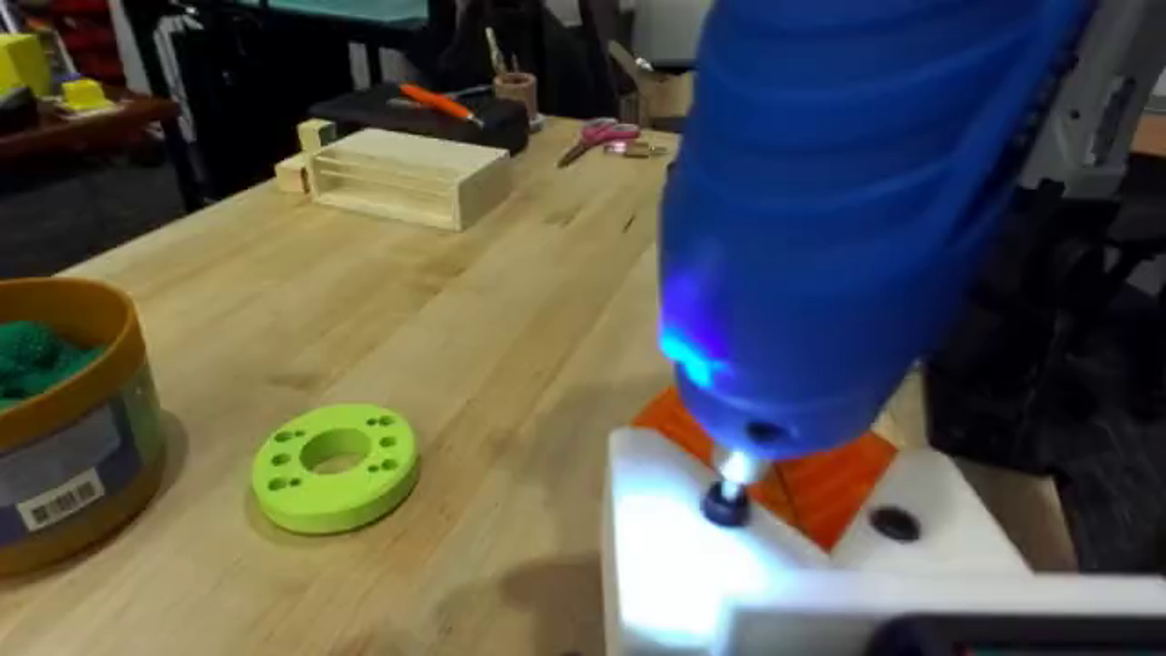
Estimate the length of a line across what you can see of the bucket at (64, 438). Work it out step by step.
True span ≈ 14.6 cm
Edge pixels: (82, 279), (82, 551)
Span in the image = 551 - 279 = 272 px
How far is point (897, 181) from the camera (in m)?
0.07
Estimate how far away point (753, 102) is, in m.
0.08
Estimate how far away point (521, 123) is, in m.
0.86
